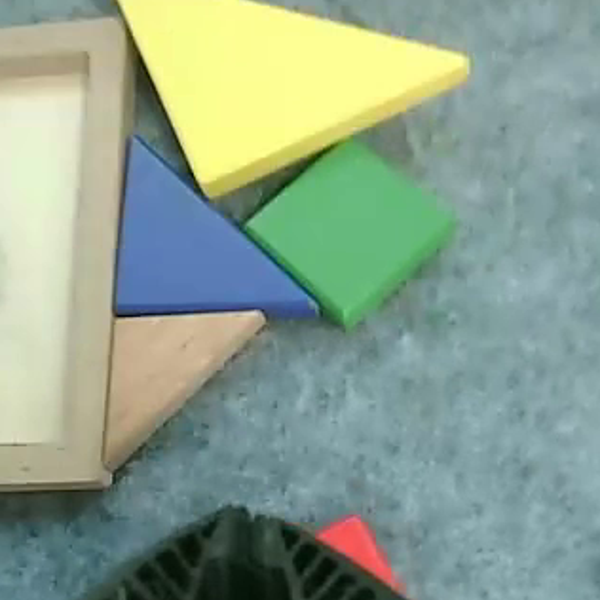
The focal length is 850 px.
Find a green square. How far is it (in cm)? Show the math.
Position in the image: (352, 228)
Opposite edges: (302, 173), (405, 282)
Span in pixels = sqrt((405 - 302)^2 + (282 - 173)^2) = 150 px
Physical span: about 3.6 cm
Depth = focal length * physical span / span in pixels = 850 * 3.6 / 150 = 20.4 cm
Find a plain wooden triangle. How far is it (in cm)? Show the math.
Position in the image: (162, 373)
Opposite edges: (115, 321), (189, 397)
Span in pixels = sqrt((189 - 115)^2 + (397 - 321)^2) = 106 px
Physical span: about 2.5 cm
Depth = focal length * physical span / span in pixels = 850 * 2.5 / 106 = 20.0 cm
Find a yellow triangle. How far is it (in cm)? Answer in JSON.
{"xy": [268, 75], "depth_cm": 20.1}
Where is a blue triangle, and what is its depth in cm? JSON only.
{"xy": [181, 247], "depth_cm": 19.8}
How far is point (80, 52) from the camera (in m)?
0.219
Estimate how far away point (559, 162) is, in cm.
20.3
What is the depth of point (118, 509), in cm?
19.0
